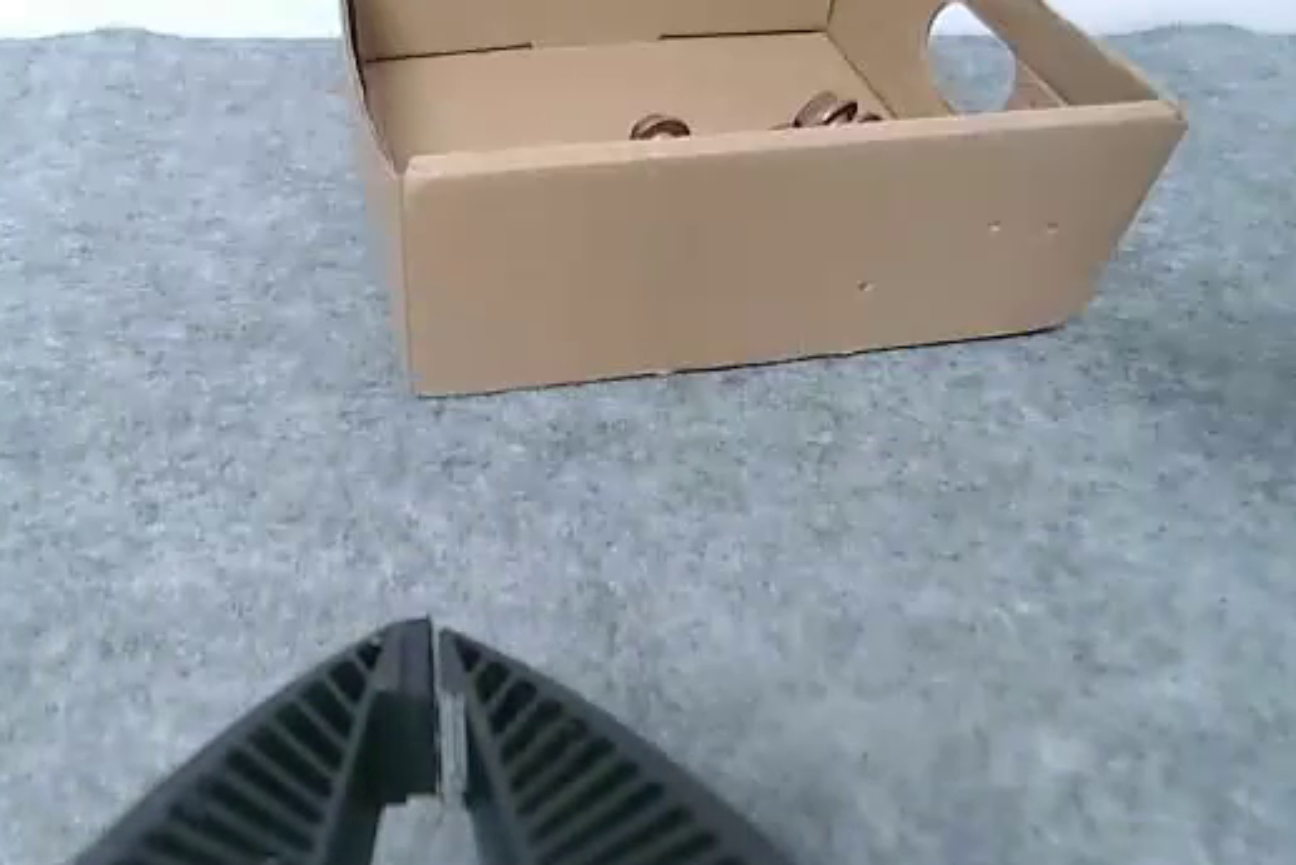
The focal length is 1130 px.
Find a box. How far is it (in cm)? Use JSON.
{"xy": [710, 262], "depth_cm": 27.4}
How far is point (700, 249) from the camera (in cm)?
27.1
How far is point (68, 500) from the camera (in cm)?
26.4
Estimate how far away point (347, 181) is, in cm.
36.2
